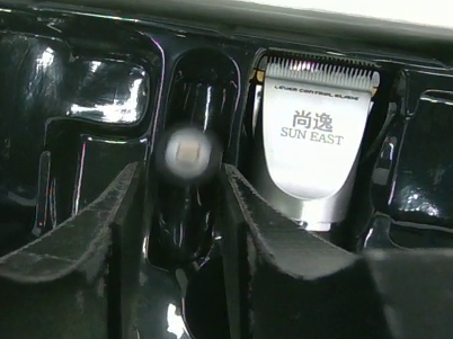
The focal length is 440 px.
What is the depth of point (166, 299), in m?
0.163
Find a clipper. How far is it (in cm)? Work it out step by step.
Location: (313, 110)
Edges: (256, 139), (359, 151)
Size in pixels = sqrt((359 - 256)**2 + (151 - 139)**2) = 104 px
True size ~ 3.6 cm
Depth = focal length * true size / size in pixels = 440 * 3.6 / 104 = 15.2 cm
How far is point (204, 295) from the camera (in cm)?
16.6
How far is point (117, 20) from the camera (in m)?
0.155
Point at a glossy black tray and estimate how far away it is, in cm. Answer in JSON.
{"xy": [20, 105], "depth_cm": 20.7}
